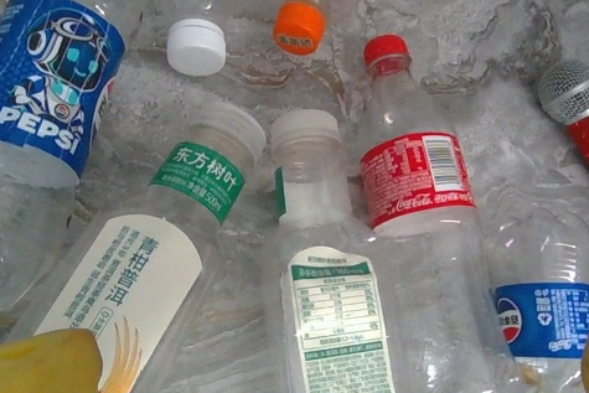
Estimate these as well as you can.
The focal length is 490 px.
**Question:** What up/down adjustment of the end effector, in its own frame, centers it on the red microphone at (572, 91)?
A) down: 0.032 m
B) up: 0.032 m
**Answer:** A) down: 0.032 m

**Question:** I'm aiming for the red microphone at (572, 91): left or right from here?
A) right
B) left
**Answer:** A) right

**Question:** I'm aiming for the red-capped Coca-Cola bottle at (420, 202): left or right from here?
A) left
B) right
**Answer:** B) right

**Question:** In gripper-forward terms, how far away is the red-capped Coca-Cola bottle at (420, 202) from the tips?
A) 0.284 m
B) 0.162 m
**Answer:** B) 0.162 m

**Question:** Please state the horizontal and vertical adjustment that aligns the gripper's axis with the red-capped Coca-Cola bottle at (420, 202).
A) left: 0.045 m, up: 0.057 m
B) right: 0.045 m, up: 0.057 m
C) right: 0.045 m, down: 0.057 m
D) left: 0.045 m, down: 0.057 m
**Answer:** C) right: 0.045 m, down: 0.057 m

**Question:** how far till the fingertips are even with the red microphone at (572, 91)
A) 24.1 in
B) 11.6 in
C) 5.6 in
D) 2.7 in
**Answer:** B) 11.6 in

